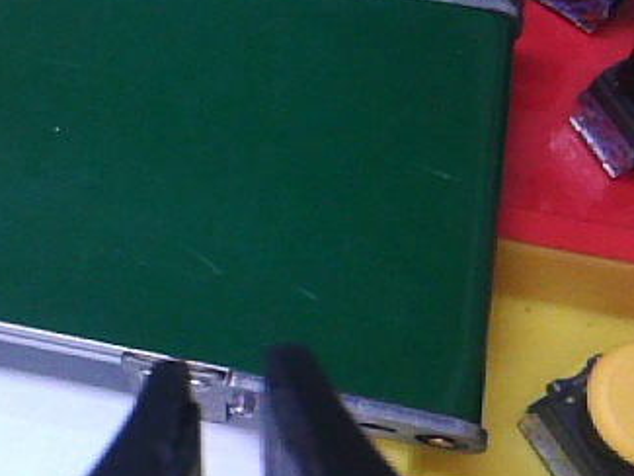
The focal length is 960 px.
**I want to know how far the surface at <14, 301> is from the camera. [centimetres] No need to be exact.**
~30 cm

**I want to know how far the surface at <166, 123> is from the camera. [centimetres] No need to be exact.**
~33 cm

**I want to know how far the surface at <24, 34> is from the camera. [centimetres] No need to be exact.**
~33 cm

**I want to know how far the surface at <47, 90> is from the camera. [centimetres] No need to be exact.**
~33 cm

**I want to know how far the surface at <367, 340> is from the camera. [centimetres] No need to be exact.**
~30 cm

**I want to know how far the surface at <533, 84> is from the camera. [centimetres] No need to be exact.**
~42 cm

**Between the surface at <367, 340> and the surface at <47, 90>, how far is it? [centimetres] No need to be exact.**
~14 cm

**Say the depth of the surface at <221, 449>. [centimetres] No need to be exact.**
~36 cm

